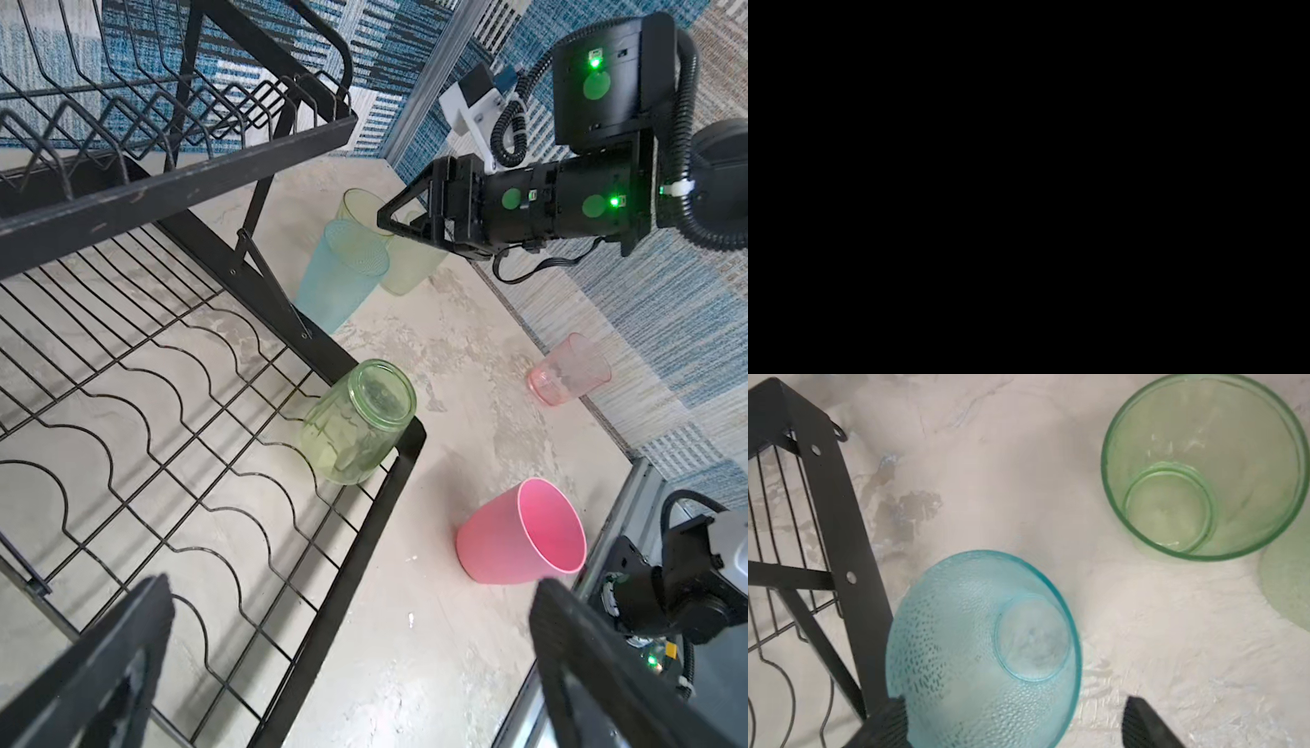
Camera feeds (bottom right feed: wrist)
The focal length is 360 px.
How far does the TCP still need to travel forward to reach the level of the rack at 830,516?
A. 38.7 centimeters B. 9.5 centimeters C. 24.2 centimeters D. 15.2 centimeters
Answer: D.
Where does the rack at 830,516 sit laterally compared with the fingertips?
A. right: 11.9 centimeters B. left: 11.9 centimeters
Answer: B.
